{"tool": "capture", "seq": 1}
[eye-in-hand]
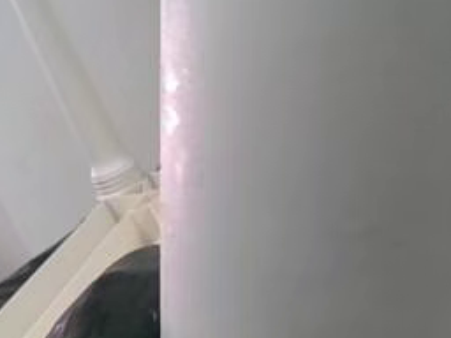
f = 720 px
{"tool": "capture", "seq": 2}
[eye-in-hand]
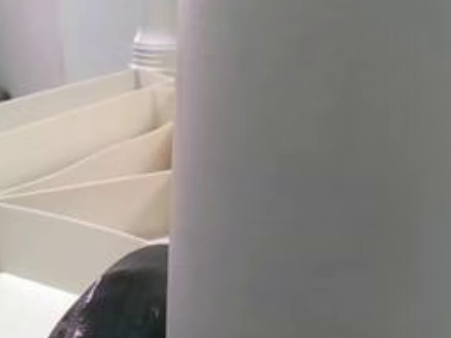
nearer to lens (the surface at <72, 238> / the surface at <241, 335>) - The surface at <241, 335>
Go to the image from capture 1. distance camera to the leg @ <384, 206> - 0.053 m
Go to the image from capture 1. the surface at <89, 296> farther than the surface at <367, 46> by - 0.021 m
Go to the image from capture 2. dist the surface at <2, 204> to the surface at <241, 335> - 0.304 m
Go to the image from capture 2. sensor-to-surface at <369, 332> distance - 0.053 m
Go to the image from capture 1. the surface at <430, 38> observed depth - 0.052 m
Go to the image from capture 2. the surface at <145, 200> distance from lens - 0.377 m
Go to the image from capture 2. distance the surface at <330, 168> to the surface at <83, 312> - 0.030 m
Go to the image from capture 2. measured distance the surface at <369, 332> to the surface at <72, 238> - 0.287 m
